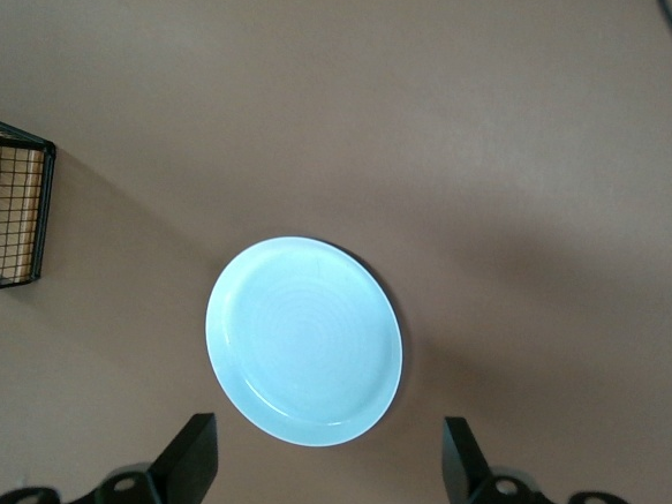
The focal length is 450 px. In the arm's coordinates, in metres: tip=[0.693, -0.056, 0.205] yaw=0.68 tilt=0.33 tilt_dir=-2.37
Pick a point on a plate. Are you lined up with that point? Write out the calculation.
Plate: pixel (303, 340)
Going straight down, the gripper lands at: (429, 309)
Offset right in the picture: about -0.111 m
Offset up in the picture: about -0.035 m
Picture right, in the arm's axes = (cos(yaw), sin(yaw)) = (cos(0.68), sin(0.68)) = (0.778, 0.629)
Picture up, in the arm's axes = (-sin(yaw), cos(yaw)) = (-0.629, 0.778)
Move = offset right * picture right + offset up * picture up = -0.111 * (0.778, 0.629) + (-0.035) * (-0.629, 0.778) = (-0.064, -0.097) m
Goal = tip + move = (0.693, -0.056) + (-0.064, -0.097) = (0.629, -0.153) m
Length of the move = sqrt((-0.064)^2 + (-0.097)^2) = 0.116 m
Lined up (within 0.02 m)? 0.116 >= 0.02, so no
